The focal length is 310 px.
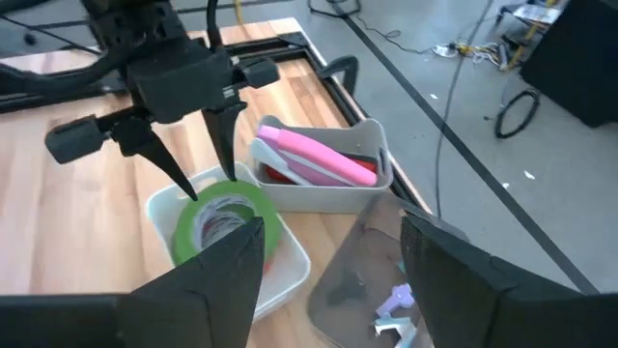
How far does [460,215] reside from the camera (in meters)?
1.496

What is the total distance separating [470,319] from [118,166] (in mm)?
571

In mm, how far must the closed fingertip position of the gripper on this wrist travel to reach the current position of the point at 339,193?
327

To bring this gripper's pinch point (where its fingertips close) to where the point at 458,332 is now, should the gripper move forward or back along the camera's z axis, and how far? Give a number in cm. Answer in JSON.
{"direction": "back", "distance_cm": 3.6}

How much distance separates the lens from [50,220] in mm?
453

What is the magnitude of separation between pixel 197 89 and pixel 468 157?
179.7 cm

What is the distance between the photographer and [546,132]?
1.870 m

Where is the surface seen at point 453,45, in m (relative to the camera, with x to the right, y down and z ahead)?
(1.121, -0.990, 2.373)

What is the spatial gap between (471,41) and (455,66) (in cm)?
39.9

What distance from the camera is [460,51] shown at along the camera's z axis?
2.350m

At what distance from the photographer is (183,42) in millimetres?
230

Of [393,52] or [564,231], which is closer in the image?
[564,231]

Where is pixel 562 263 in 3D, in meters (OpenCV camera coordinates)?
(1.135, 0.390, 1.373)

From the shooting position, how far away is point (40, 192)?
480mm

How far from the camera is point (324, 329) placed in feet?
1.255

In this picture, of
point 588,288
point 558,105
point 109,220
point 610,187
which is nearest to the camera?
point 109,220

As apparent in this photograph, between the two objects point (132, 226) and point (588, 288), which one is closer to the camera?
point (132, 226)

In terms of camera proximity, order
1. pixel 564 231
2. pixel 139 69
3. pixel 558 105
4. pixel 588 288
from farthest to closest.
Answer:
pixel 558 105, pixel 564 231, pixel 588 288, pixel 139 69

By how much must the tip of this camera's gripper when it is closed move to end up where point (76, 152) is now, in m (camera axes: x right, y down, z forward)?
(-0.171, -0.035, 0.106)

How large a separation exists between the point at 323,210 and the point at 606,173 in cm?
202.5

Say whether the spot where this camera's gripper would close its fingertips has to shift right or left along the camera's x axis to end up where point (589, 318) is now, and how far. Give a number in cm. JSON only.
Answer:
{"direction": "right", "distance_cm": 2.9}

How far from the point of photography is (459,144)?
177.8 cm

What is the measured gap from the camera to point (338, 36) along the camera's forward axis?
7.903 feet

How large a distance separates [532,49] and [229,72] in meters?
2.709

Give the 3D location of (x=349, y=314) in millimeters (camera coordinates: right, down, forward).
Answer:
(53, 176, 394)

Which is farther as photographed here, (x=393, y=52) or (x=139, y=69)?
(x=393, y=52)

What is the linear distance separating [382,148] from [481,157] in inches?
59.21
